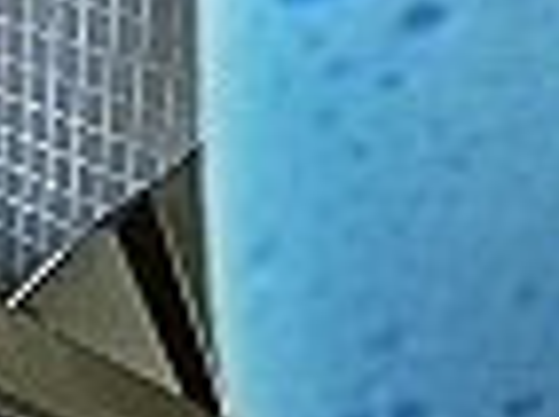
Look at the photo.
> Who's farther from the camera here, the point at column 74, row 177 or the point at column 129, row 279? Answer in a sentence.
The point at column 74, row 177 is more distant.
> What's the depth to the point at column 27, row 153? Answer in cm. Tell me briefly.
Maybe 103.4 cm.
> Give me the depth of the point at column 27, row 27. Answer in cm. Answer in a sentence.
The depth is 97.3 cm.
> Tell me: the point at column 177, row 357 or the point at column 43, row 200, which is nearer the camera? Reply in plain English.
The point at column 177, row 357, by the look of it.
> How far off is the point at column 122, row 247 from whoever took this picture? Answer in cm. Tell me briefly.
Somewhere near 55.2 cm.
